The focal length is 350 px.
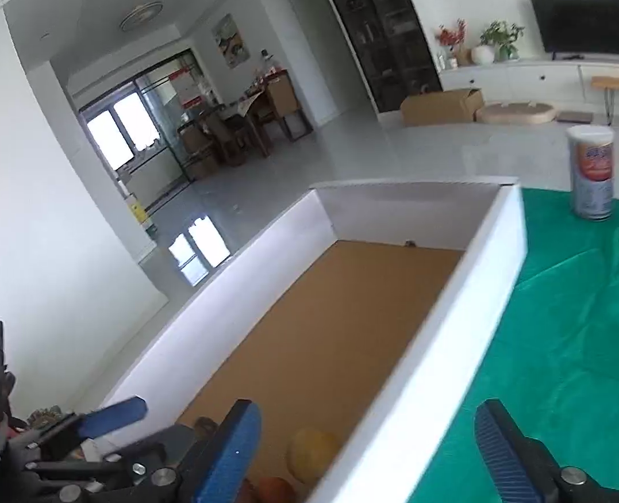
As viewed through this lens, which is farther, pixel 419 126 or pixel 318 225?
pixel 419 126

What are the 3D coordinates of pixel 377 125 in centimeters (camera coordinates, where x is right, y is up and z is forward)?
(61.5, 125.0, 326.6)

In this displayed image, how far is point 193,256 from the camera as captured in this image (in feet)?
8.17

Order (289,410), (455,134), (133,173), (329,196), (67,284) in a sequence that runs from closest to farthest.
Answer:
(289,410)
(329,196)
(67,284)
(455,134)
(133,173)

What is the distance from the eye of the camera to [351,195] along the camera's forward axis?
47.1cm

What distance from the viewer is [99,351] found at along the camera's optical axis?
1846 mm

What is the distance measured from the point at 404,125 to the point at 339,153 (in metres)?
0.64

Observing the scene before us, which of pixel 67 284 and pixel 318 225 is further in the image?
pixel 67 284

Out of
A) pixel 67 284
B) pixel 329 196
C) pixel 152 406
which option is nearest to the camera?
pixel 152 406

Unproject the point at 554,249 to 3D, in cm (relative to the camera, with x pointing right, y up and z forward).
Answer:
(26.9, 1.2, 32.7)

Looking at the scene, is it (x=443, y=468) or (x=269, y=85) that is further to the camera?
(x=269, y=85)

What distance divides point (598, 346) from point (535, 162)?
175.0 centimetres

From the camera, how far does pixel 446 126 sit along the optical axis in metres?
2.50

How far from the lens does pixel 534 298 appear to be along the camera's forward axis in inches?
11.41

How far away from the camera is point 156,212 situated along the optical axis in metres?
4.54

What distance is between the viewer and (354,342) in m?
0.34

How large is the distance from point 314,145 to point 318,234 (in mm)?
3202

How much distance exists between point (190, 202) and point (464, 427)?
4.12 m

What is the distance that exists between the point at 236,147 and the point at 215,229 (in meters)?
1.99

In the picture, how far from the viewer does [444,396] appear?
0.23 meters

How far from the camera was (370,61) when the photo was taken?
299.7cm

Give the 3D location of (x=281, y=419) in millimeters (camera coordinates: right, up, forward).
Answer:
(-30, -154, 304)

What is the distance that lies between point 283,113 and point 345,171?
1965 mm
